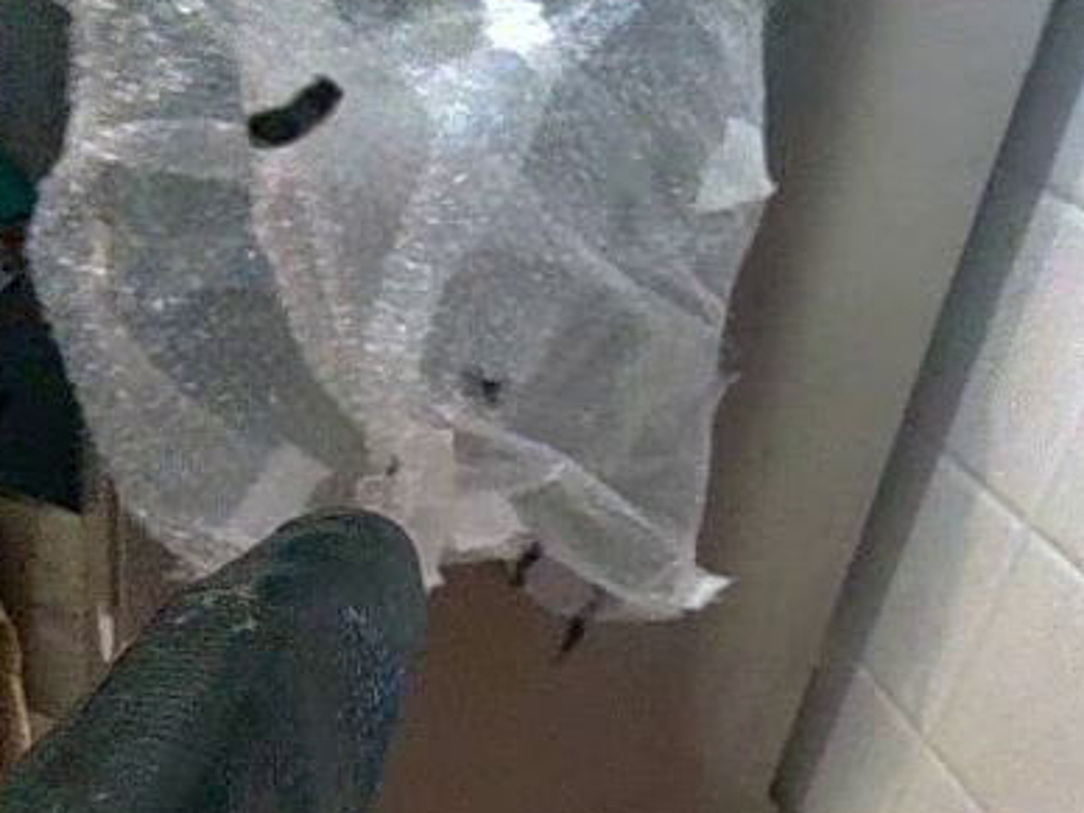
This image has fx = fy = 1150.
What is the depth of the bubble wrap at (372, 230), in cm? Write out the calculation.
Actual size: about 35.3 cm
Edge pixels: (44, 181), (737, 286)
Size in pixels = sqrt((737 - 44)^2 + (286 - 181)^2) = 701 px
Distance = focal length * actual size / size in pixels = 1150 * 35.3 / 701 = 57.9 cm
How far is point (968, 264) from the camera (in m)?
0.920
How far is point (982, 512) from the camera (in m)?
0.915
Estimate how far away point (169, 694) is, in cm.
6.7
